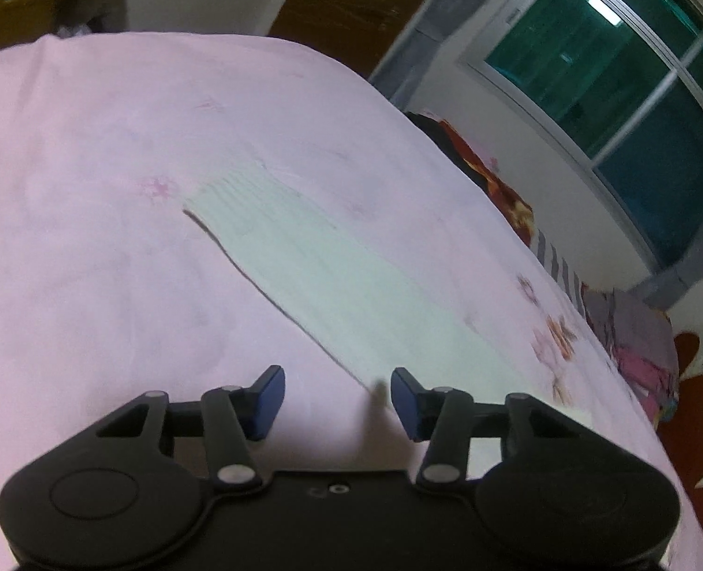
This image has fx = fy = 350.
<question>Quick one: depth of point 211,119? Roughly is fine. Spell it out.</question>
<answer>Twenty-one centimetres.</answer>
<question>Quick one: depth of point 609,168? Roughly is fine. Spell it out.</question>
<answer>One hundred forty-one centimetres.</answer>
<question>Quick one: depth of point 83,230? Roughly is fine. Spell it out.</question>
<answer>Twelve centimetres.</answer>
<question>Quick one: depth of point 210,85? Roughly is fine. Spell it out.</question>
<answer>Twenty-three centimetres.</answer>
